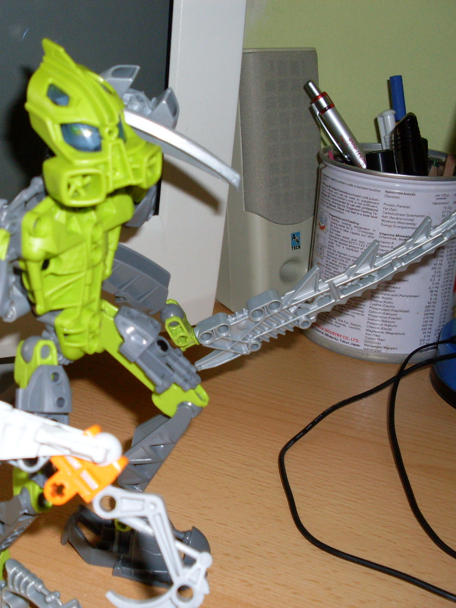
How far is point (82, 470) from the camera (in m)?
0.27
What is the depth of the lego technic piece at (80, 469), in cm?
27.5
